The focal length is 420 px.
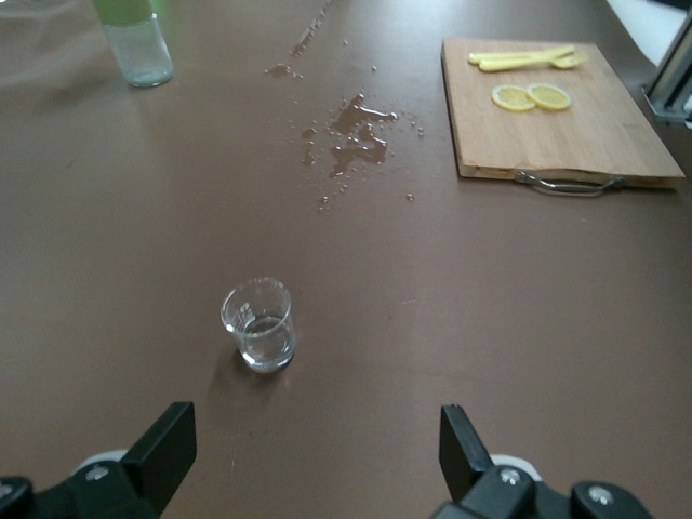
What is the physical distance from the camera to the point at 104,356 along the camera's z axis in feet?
1.092

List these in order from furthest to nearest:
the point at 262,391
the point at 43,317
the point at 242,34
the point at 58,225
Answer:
1. the point at 242,34
2. the point at 58,225
3. the point at 43,317
4. the point at 262,391

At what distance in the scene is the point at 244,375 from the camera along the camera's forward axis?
322 mm

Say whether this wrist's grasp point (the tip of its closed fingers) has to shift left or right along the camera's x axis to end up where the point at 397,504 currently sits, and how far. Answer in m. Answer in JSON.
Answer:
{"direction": "right", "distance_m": 0.042}

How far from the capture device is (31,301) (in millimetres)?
368

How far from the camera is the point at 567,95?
547 millimetres

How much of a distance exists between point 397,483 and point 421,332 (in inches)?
4.61

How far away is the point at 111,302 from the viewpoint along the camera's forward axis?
1.203 feet

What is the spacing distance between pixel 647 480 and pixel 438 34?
27.64 inches

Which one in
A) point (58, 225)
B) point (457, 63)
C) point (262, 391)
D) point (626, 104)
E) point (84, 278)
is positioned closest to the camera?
point (262, 391)

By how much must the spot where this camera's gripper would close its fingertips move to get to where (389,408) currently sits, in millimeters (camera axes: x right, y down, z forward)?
(41, 48, 142)

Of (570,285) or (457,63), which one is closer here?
(570,285)

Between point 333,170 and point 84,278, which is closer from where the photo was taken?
point 84,278

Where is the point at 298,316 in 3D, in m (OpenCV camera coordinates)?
(-0.043, 0.047, 0.357)

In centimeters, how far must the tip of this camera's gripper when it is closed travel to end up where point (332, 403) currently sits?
15.2

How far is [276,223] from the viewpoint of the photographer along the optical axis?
0.429m

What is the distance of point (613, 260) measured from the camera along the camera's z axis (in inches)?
15.57

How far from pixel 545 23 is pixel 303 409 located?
79.8cm

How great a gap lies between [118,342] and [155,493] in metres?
0.261

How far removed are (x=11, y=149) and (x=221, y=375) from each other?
1.420ft

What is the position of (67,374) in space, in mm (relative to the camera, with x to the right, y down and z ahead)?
(-219, 88, 323)

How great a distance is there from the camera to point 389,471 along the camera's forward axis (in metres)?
0.278

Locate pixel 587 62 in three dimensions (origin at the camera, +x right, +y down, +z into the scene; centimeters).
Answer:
(35.5, -29.7, 61.6)

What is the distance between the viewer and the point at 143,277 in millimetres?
385

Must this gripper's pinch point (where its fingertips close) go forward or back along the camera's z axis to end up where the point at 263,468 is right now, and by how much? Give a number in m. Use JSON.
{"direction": "forward", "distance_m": 0.116}

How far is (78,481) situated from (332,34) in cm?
77.0

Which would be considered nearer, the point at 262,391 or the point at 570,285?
the point at 262,391
